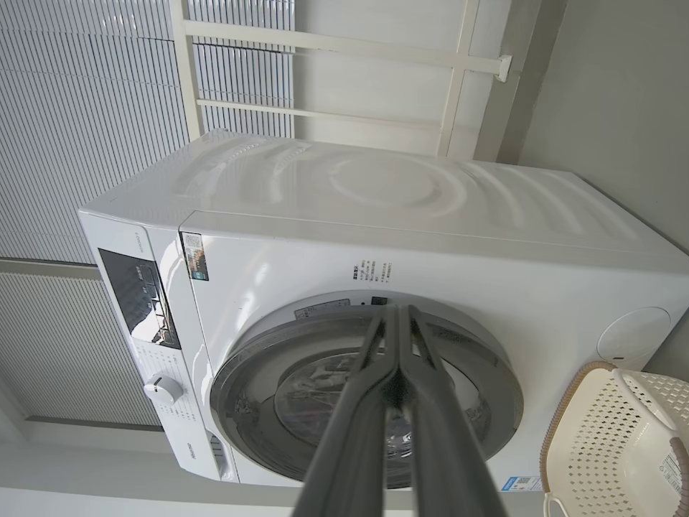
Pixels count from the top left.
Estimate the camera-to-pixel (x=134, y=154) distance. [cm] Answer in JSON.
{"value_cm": 133.0}
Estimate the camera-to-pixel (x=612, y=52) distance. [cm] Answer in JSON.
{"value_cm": 62.9}
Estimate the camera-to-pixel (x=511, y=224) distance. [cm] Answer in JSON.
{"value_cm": 47.1}
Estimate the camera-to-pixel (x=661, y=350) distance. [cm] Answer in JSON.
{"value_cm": 48.2}
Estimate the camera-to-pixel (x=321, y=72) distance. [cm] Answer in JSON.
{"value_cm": 110.6}
